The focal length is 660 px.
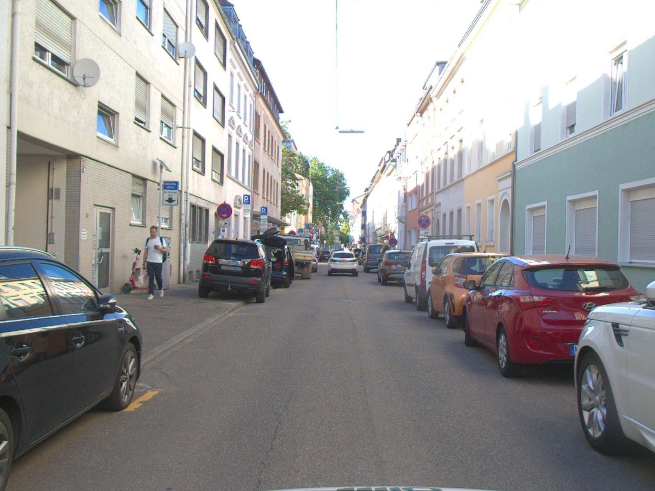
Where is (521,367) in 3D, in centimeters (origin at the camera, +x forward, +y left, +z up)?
(889, -264, -158)

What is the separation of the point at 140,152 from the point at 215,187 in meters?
11.6

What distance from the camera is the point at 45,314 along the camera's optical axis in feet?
14.9

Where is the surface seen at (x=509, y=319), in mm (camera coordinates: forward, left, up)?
(8004, -2230, -860)

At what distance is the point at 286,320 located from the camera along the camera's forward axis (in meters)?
14.1

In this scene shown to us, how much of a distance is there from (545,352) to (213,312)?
9308 millimetres

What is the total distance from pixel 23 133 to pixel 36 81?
45.2 inches

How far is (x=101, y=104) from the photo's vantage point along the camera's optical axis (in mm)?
16524

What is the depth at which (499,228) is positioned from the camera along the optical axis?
81.7 feet

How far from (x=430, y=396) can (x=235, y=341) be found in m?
4.69

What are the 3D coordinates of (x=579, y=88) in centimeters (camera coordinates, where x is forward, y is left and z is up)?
(1688, -655, 389)

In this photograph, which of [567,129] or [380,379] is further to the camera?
[567,129]

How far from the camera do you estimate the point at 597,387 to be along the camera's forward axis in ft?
17.2

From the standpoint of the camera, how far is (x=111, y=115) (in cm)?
1767

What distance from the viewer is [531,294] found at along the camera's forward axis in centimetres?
777

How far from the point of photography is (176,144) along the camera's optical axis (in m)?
23.9

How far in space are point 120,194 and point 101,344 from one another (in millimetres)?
13196

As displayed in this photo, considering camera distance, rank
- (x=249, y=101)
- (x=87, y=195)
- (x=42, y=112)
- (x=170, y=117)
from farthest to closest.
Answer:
1. (x=249, y=101)
2. (x=170, y=117)
3. (x=87, y=195)
4. (x=42, y=112)

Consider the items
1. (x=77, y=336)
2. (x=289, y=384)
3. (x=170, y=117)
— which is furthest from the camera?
(x=170, y=117)

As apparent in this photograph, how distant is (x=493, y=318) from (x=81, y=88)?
424 inches

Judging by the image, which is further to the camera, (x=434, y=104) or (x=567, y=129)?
(x=434, y=104)

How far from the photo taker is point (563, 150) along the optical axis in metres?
18.1

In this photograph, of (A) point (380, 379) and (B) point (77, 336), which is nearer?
(B) point (77, 336)
